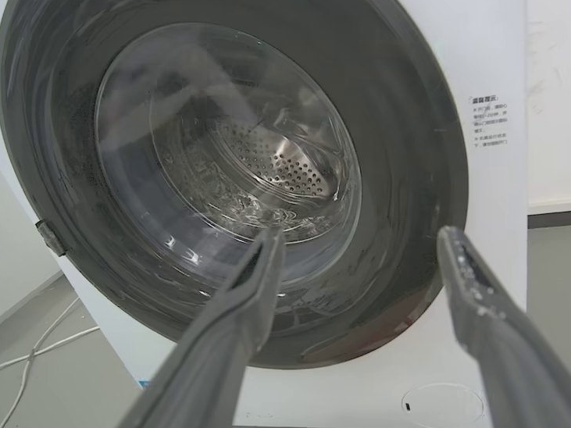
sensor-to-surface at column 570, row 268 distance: 77.1 centimetres.
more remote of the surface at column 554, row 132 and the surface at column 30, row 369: The surface at column 30, row 369.
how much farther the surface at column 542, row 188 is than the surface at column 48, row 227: 35.6 centimetres.
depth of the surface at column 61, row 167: 46.7 centimetres.
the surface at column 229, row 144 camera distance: 48.4 centimetres.
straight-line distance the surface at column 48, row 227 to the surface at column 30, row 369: 79.5 centimetres.
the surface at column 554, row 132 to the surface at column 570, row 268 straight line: 31.6 centimetres.
